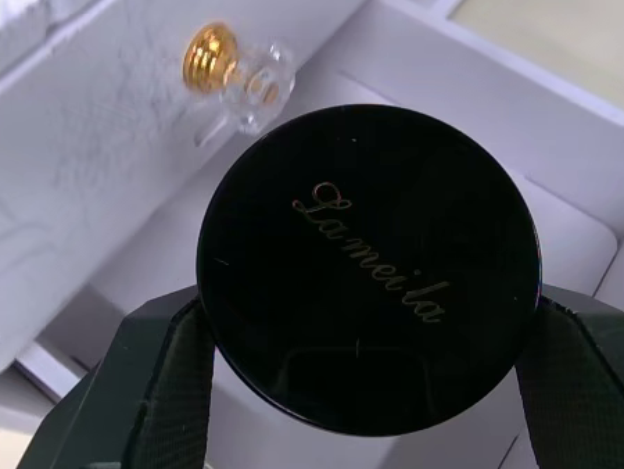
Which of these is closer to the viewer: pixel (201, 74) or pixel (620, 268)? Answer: pixel (201, 74)
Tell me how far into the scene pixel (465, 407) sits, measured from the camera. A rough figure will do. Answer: 0.08 m
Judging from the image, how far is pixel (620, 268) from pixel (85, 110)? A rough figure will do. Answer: 0.15 m
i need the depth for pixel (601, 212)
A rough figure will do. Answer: 0.17 m
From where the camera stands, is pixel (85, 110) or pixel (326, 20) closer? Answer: pixel (85, 110)
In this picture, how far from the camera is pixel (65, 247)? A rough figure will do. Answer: 0.11 m
